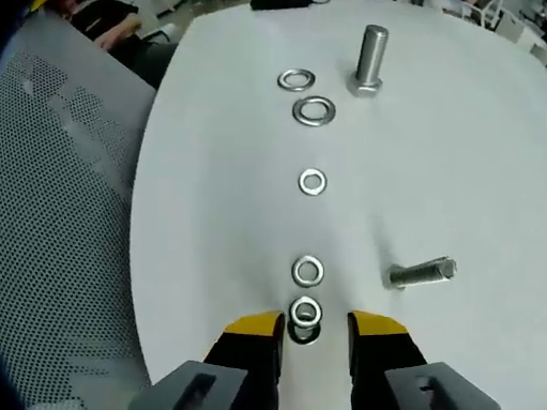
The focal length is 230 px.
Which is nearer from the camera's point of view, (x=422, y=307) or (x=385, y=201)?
(x=422, y=307)

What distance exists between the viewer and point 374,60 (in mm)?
143

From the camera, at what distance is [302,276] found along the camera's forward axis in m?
0.131

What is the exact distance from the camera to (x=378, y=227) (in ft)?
0.441

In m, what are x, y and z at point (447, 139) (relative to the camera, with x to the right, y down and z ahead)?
(0.152, -0.061, 0.151)

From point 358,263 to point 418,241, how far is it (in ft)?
0.149

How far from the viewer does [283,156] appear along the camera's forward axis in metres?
0.164

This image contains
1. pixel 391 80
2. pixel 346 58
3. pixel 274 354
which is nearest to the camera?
pixel 274 354

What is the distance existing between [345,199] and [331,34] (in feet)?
0.796

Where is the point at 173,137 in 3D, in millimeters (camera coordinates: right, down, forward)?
(-95, -63, 192)

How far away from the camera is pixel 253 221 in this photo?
0.490 feet

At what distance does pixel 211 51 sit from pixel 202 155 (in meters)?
0.185

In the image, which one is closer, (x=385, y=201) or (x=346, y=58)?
(x=385, y=201)

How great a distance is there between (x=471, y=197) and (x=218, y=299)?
204 millimetres

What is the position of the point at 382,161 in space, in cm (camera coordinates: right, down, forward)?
(8.0, -3.3, 15.1)

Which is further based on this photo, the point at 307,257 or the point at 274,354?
the point at 307,257

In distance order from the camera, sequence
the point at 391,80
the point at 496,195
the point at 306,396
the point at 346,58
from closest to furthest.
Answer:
1. the point at 306,396
2. the point at 496,195
3. the point at 391,80
4. the point at 346,58

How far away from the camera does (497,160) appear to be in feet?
0.445

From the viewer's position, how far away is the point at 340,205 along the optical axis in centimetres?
14.4

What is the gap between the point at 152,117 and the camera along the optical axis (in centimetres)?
21.3

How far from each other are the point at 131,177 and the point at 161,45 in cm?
81.6

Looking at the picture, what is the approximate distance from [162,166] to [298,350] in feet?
0.583

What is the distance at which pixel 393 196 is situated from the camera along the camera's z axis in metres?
0.140
